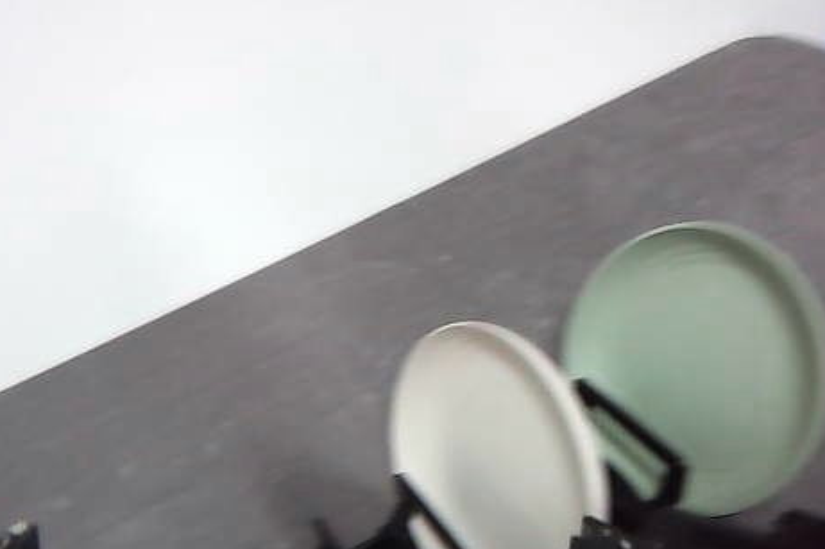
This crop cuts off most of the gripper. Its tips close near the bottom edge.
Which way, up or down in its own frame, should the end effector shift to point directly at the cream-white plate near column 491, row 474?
down
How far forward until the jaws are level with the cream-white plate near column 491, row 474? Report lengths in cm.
~38.8 cm
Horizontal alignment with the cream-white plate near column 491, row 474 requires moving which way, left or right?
right
